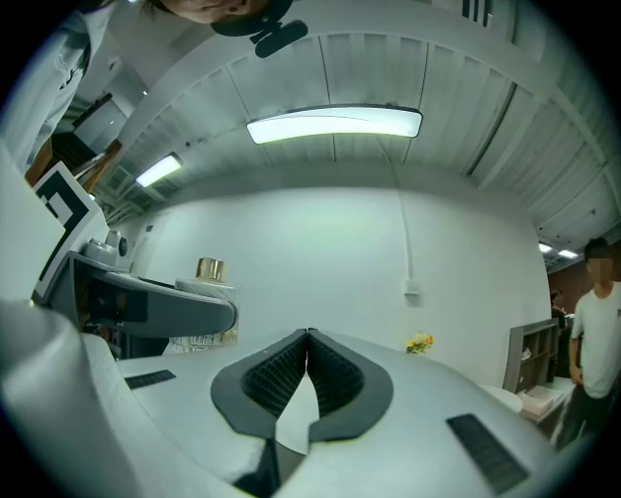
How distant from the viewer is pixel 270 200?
1.337 meters

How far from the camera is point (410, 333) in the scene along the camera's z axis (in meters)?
0.741

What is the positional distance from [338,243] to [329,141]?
3.210 ft

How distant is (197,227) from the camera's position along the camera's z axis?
4.659 ft

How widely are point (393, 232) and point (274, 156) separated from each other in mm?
1380

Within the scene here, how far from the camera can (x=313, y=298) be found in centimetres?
93.6

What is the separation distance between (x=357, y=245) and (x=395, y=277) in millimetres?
336

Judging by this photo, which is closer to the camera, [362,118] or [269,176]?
[362,118]

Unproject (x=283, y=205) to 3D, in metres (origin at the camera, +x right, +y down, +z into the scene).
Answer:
(-0.240, -0.386, 1.283)

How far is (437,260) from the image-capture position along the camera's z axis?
2.864 feet

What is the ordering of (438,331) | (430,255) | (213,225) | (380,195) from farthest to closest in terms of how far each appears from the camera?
(213,225)
(380,195)
(430,255)
(438,331)

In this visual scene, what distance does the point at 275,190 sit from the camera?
1377 mm

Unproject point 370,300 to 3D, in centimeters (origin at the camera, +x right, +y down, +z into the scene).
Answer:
(37.4, 32.0, 86.8)

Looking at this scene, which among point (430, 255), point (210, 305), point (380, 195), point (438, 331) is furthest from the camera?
point (380, 195)

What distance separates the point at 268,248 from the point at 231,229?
0.468m

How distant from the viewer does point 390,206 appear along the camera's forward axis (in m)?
1.100

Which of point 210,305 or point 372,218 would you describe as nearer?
point 210,305

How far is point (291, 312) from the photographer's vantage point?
0.927 metres

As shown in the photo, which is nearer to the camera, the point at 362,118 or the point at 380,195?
the point at 362,118

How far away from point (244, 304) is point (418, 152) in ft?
6.716

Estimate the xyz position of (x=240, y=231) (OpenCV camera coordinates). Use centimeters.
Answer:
(-62.4, -16.1, 126.2)

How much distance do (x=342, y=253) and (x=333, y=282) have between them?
0.209m

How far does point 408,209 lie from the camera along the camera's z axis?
41.83 inches
